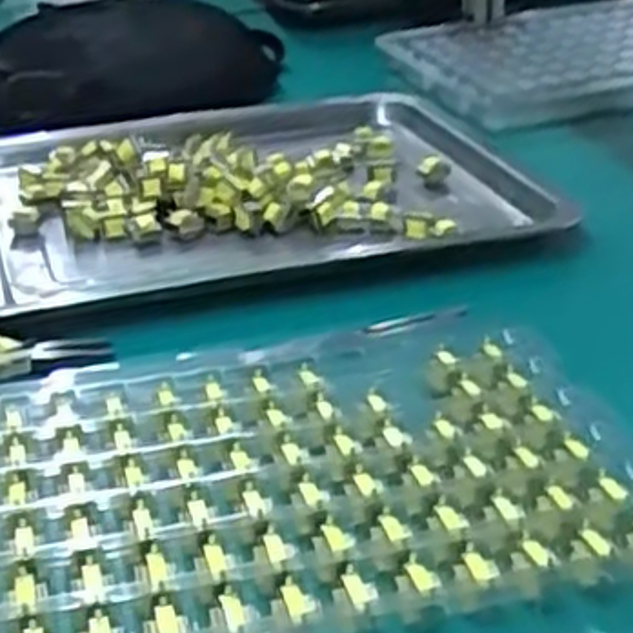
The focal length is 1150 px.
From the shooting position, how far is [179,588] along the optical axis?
1.311ft

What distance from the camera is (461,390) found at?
0.514 meters

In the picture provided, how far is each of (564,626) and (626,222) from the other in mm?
333

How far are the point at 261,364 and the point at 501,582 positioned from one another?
176mm

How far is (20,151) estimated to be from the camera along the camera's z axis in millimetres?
802

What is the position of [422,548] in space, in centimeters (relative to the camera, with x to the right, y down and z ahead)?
(3.9, 8.5, 42.1)

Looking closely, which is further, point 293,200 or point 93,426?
point 293,200

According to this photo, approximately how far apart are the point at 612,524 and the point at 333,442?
0.117 metres

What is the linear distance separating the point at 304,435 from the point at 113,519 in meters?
0.094

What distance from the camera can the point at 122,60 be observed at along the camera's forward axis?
0.871 m

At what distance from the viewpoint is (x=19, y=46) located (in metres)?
0.924

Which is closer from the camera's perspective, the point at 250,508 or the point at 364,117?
the point at 250,508

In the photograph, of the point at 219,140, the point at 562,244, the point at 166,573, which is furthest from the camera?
the point at 219,140

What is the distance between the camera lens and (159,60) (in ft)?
2.857

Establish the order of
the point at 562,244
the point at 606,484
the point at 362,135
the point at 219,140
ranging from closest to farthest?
1. the point at 606,484
2. the point at 562,244
3. the point at 219,140
4. the point at 362,135

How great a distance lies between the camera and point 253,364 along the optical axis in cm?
53.4

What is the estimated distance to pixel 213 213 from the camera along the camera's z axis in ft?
2.311

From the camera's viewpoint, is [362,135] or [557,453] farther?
[362,135]

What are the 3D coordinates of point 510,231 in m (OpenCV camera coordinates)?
(0.110, -0.048, 0.662)

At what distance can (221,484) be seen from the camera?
1.491 feet

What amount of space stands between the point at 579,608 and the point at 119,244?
0.389 m

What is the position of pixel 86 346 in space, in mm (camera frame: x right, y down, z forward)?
(-116, 15, 568)

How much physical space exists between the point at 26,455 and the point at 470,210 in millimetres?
353
